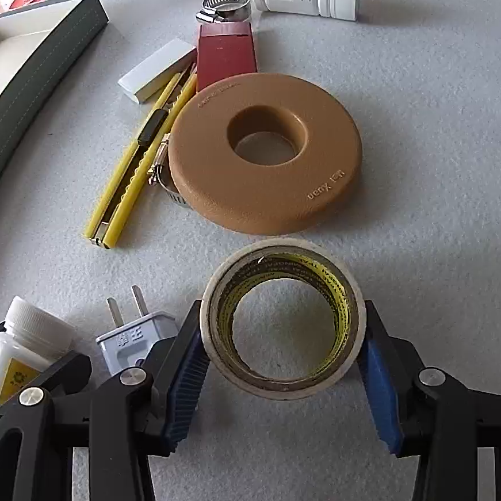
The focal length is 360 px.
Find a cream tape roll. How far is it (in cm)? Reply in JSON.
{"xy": [280, 386], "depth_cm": 8.9}
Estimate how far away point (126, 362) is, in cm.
11.6
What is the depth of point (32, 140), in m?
0.194
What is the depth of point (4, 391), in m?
0.091
